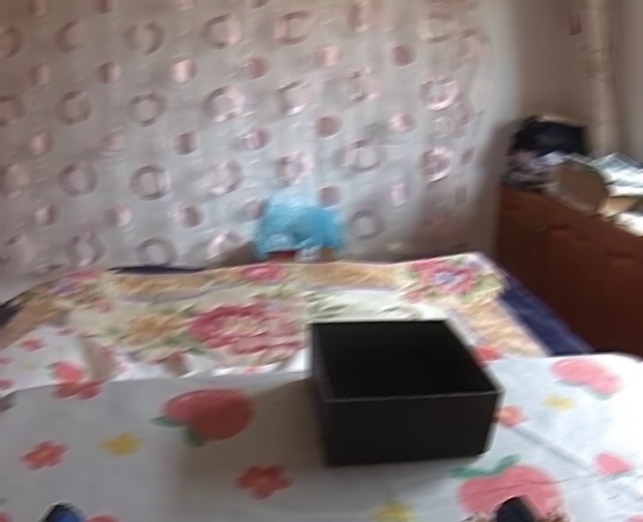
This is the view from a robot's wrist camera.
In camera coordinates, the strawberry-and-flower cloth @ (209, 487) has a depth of 31 cm.
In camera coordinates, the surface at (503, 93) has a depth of 225 cm.
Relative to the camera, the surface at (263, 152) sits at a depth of 217 cm.
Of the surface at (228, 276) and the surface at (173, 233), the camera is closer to the surface at (228, 276).
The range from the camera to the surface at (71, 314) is 117 cm.
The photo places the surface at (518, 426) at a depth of 39 cm.
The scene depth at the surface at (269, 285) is 145 cm.
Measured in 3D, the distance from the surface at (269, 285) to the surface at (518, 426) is 112 cm.
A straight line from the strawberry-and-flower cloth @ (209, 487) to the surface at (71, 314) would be 102 cm long.
